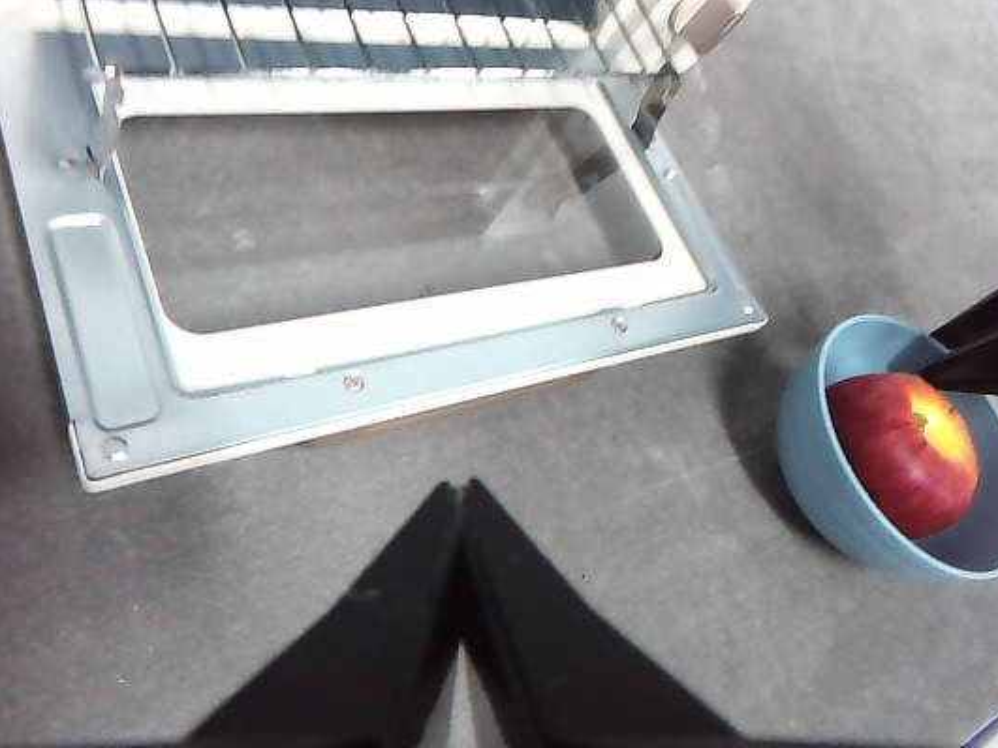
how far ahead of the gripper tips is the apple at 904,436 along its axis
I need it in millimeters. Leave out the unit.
212
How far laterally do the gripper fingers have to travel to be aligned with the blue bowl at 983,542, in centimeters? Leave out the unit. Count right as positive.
+22.5
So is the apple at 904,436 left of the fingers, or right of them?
right
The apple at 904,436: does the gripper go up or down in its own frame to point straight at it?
down
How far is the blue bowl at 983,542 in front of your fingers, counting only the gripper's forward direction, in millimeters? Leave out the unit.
206
